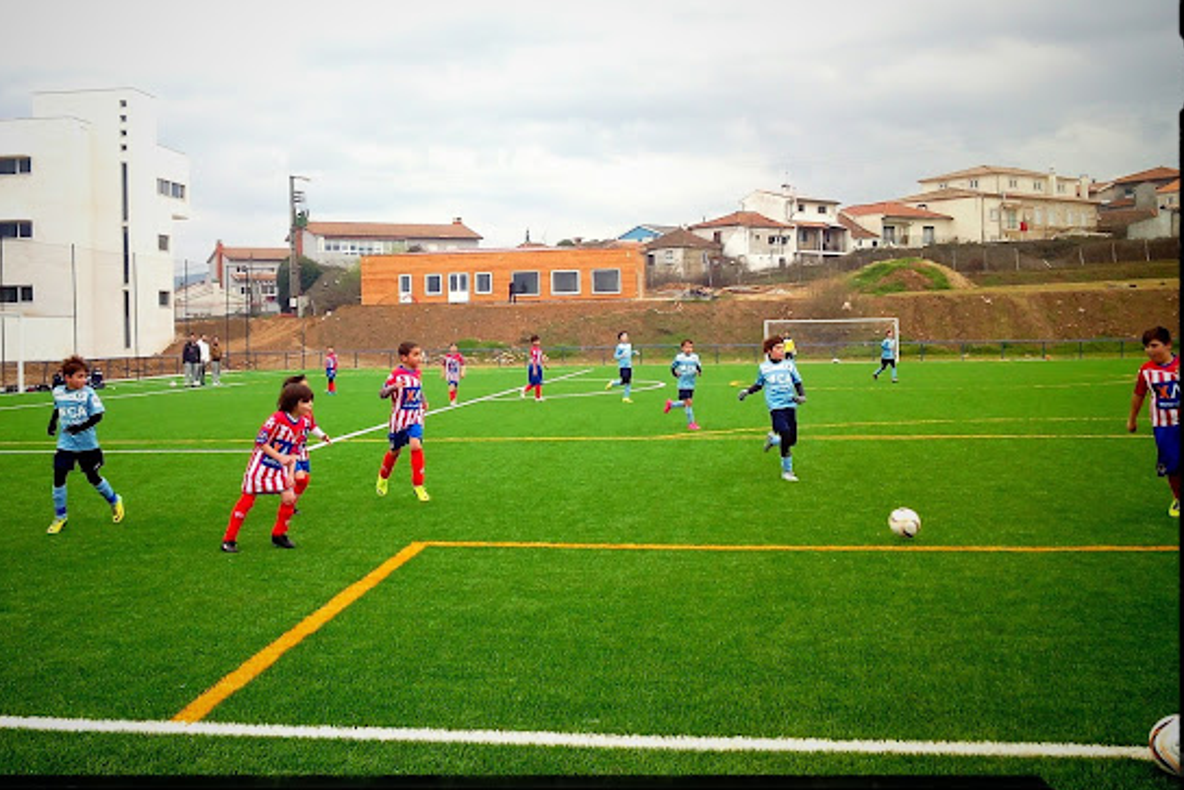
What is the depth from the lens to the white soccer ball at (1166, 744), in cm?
348.6
